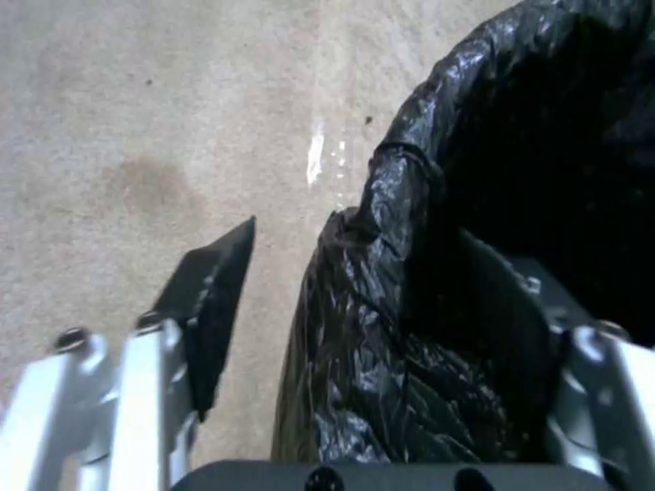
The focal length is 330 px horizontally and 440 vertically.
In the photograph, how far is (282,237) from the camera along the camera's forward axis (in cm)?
36.3

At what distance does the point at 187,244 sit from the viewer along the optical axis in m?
0.347

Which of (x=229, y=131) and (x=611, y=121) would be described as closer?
(x=611, y=121)

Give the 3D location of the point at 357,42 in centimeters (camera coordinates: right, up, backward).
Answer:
(3.9, 21.3, -46.9)

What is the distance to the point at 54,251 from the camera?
0.316 metres

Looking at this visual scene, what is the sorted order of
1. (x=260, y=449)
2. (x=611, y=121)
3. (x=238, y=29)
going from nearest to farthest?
(x=611, y=121) < (x=260, y=449) < (x=238, y=29)

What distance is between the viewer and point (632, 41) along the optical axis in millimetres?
151

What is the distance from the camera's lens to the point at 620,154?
16.8cm

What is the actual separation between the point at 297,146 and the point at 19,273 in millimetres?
288

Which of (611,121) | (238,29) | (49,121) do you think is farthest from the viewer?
(238,29)

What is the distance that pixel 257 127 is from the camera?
0.398 metres

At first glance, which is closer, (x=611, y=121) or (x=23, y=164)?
(x=611, y=121)

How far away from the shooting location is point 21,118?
34.5 cm

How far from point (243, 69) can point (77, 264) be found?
0.248 metres

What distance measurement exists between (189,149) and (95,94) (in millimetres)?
116

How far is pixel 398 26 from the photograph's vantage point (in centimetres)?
49.3

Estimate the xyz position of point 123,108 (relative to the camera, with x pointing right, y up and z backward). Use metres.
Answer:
(-0.233, 0.115, -0.372)

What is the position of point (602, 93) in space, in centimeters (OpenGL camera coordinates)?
(13.1, 5.4, -16.0)

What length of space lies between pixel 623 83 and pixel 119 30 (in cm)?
48.4

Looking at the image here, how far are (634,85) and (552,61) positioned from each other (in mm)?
41

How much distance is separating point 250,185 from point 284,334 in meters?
0.132

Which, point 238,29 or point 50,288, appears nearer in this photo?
point 50,288

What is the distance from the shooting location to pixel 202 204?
35.8 cm
